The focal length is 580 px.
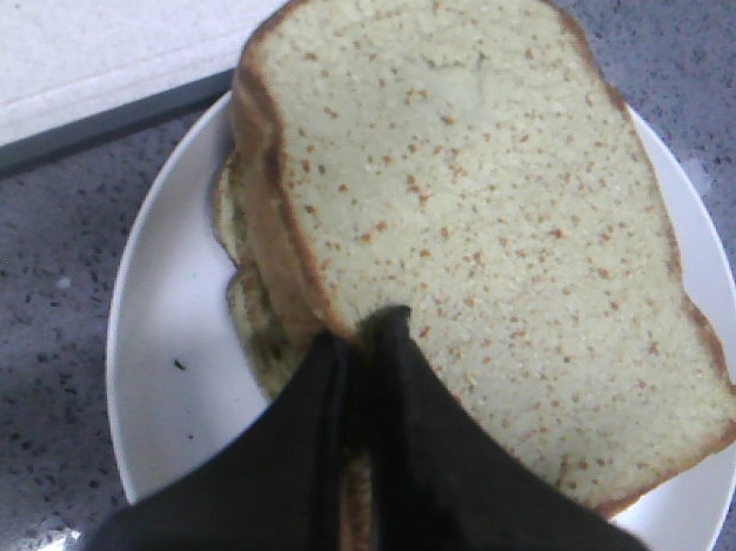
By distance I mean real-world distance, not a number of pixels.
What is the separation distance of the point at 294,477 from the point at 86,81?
12.4 cm

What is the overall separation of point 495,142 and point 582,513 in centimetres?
9.5

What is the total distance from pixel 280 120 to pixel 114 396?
6.8cm

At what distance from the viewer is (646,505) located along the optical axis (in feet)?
0.59

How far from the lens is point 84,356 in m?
0.14

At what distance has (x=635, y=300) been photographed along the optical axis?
147 mm

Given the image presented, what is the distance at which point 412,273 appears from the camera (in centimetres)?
12.8

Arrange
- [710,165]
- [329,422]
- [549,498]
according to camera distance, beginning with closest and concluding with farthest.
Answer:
[549,498] < [329,422] < [710,165]

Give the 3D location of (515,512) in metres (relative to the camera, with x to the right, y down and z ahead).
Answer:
(0.016, 0.025, 0.063)

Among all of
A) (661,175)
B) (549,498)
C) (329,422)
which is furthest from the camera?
(661,175)

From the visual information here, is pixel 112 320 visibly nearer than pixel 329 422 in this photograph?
No

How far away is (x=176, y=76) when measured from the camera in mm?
153

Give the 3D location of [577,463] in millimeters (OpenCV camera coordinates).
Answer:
(49, 44, 137)

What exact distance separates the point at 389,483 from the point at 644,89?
7.26 inches

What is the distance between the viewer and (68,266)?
145mm

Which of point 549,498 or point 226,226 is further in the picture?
point 226,226

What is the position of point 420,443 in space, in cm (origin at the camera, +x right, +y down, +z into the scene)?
(0.7, 2.3, 7.9)

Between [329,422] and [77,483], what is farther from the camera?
[77,483]

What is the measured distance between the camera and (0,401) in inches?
5.41

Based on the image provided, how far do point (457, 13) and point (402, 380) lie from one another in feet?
0.31

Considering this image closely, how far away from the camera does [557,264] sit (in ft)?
0.46

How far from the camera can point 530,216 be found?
0.459ft
